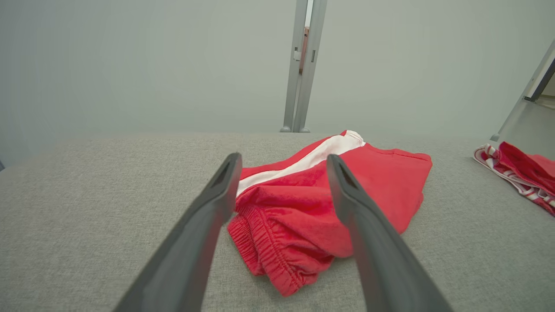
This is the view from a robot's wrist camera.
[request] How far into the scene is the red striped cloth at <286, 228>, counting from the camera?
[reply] ~17.0 centimetres.
